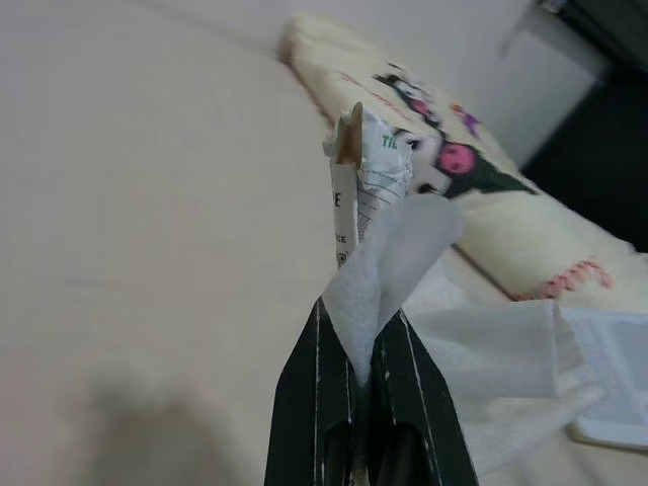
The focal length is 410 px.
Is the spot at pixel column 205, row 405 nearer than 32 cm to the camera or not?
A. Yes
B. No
A
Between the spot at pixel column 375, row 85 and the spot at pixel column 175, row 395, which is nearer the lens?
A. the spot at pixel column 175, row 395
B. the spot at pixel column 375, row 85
A
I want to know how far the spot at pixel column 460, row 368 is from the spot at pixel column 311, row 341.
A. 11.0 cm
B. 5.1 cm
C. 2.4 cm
B
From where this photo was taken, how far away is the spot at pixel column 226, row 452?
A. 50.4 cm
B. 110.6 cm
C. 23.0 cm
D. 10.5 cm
C
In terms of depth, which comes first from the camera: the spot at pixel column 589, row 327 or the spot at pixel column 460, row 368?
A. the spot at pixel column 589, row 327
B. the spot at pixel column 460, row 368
B
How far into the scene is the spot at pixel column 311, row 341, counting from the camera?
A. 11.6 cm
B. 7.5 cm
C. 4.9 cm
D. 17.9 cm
B
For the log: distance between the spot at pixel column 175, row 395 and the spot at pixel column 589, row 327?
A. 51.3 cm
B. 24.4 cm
A
